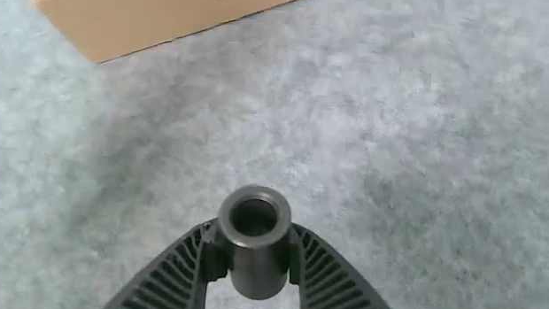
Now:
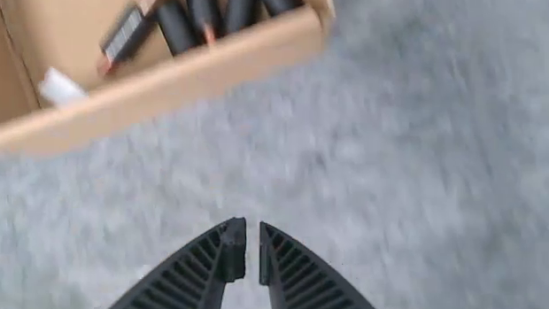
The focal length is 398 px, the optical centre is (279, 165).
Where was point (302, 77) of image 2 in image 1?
[303, 9]
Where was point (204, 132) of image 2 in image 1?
[218, 49]
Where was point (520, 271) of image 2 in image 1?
[503, 154]
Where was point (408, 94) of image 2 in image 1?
[391, 17]
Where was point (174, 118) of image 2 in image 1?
[195, 40]
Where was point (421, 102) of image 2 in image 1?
[402, 22]
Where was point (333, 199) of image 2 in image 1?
[321, 95]
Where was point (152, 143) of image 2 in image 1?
[173, 58]
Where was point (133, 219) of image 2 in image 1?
[143, 114]
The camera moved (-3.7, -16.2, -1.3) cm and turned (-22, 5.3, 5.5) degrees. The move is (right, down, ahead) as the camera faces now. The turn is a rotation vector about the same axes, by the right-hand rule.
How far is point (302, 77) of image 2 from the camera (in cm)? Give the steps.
Same point in image 1: (303, 9)
Lens distortion: small
Corrected for the turn = (303, 9) rotated by (22, -5.3, -5.5) degrees = (239, -212)
Disparity in y = -212 - 77 = -289 px
Pixels from centre = -212 - 165 = -377 px
Depth = (focal length × move down - pixels from centre × move ahead) / disparity = (398 × (-16.2) - (-377) × (-1.3)) / (-289) = (-6447.6 - 490.1) / (-289) = -6937.7 / (-289) = 24.0 cm
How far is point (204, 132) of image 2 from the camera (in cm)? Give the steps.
Same point in image 1: (218, 49)
Lens distortion: small
Corrected for the turn = (218, 49) rotated by (22, -5.3, -5.5) degrees = (139, -143)
Disparity in y = -143 - 132 = -275 px
Pixels from centre = -143 - 165 = -308 px
Depth = (focal length × move down - pixels from centre × move ahead) / disparity = (398 × (-16.2) - (-308) × (-1.3)) / (-275) = (-6447.6 - 400.4) / (-275) = -6848 / (-275) = 24.9 cm
